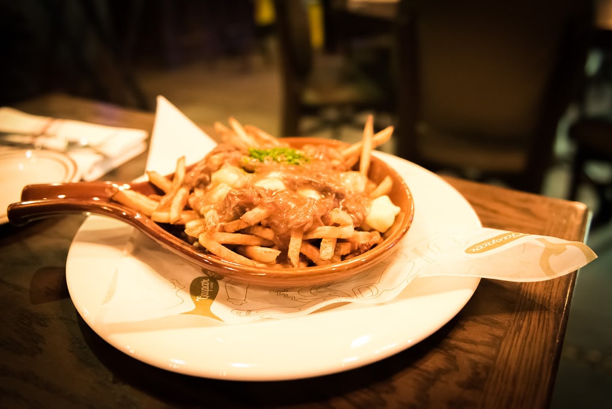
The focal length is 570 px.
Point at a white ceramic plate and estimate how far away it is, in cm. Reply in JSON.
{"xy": [280, 336], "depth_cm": 36.0}
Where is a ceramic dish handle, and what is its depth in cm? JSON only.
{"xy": [69, 190], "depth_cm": 43.3}
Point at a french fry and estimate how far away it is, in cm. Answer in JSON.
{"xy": [223, 250], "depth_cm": 39.0}
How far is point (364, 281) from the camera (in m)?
0.411
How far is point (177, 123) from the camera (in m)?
0.596
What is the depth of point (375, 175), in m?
0.514
